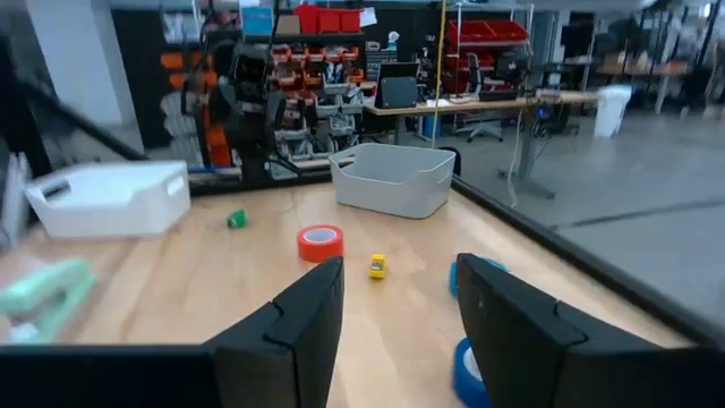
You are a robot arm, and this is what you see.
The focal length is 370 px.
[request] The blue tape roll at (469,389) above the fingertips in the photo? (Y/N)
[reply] N
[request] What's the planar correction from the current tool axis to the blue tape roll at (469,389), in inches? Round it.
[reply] Right by 3 in, down by 6 in
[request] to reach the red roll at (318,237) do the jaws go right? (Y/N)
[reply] N
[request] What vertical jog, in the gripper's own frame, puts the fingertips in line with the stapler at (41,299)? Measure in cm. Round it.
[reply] Down by 15 cm
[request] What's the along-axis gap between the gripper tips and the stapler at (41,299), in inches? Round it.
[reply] About 8 in
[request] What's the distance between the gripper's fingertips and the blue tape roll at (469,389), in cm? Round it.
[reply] About 20 cm
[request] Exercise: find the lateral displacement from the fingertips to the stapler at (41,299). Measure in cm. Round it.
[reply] Left by 33 cm
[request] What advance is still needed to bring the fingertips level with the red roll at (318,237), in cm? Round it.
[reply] About 34 cm
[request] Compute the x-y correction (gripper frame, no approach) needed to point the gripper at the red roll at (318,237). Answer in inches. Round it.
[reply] Left by 3 in, down by 6 in
